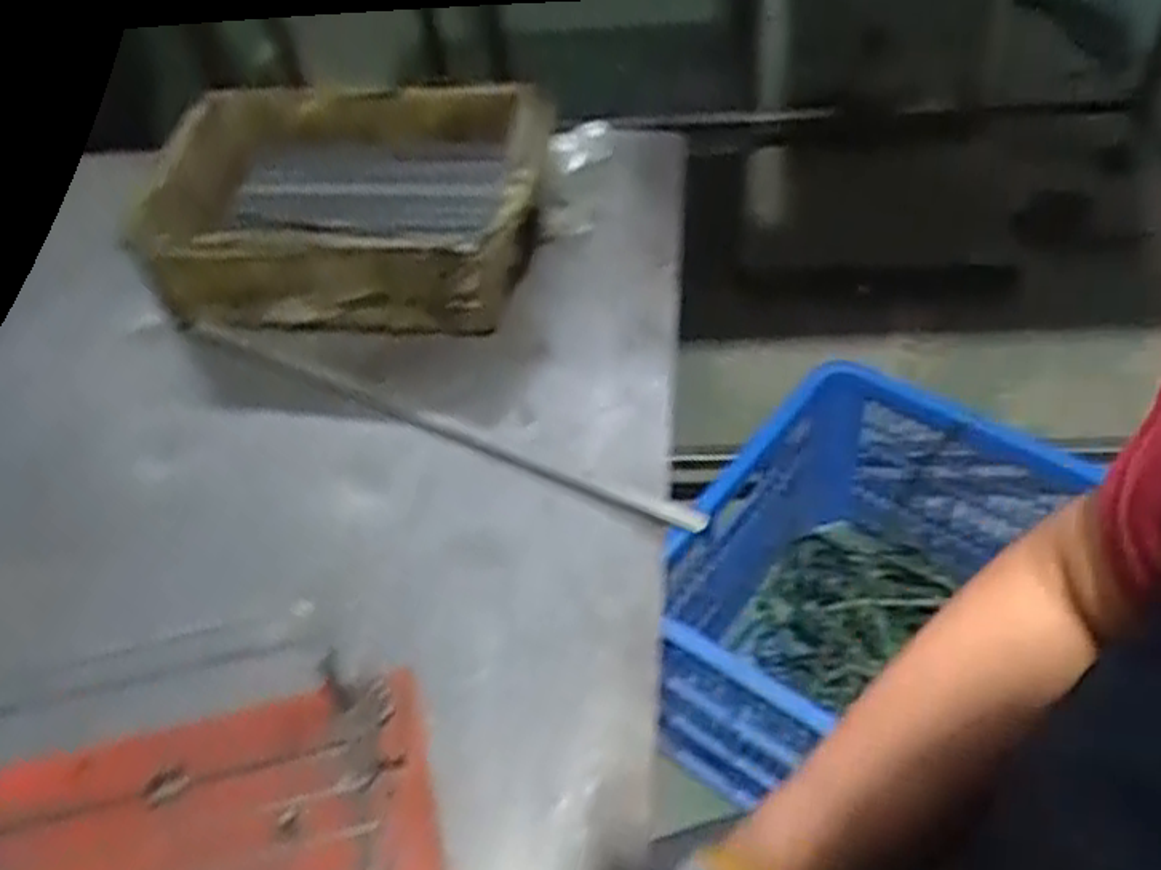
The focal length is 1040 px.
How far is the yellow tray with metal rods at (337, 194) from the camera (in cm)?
69.5
